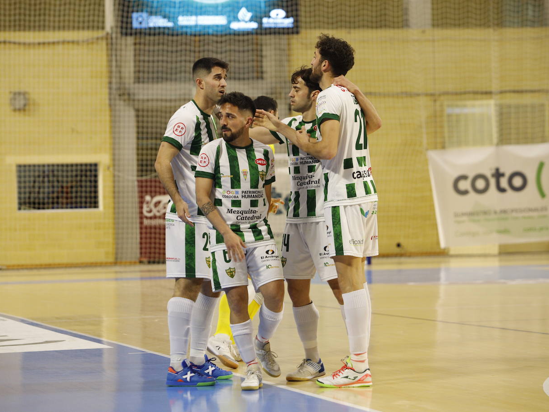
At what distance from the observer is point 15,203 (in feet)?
110

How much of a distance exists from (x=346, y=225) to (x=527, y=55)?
28.9 meters

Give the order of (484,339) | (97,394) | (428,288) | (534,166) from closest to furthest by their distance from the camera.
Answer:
(97,394)
(484,339)
(428,288)
(534,166)

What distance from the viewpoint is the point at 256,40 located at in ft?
114

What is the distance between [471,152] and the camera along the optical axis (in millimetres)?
32096

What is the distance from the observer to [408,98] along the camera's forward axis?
119 feet

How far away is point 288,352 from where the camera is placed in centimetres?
1089

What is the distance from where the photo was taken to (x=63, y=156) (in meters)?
33.9

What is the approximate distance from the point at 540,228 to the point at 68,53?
450 inches

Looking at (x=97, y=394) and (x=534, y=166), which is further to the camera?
(x=534, y=166)

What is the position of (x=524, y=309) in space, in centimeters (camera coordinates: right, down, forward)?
(264, 109, 1557)

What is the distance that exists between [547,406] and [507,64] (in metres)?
29.9

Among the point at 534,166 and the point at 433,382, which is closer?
the point at 433,382

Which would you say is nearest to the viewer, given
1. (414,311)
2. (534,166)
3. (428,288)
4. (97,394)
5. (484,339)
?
(97,394)

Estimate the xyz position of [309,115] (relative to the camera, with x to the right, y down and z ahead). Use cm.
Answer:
(22, -58, 944)

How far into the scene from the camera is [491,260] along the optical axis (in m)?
32.1

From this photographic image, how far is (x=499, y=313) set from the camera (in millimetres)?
14947

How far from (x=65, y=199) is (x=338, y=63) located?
1019 inches

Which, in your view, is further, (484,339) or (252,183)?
(484,339)

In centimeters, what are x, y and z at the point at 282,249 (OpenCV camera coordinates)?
(5, 28, 925)

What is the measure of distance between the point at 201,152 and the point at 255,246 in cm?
66

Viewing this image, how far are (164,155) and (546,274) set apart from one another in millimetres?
15984

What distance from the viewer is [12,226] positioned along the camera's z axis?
33.4 meters
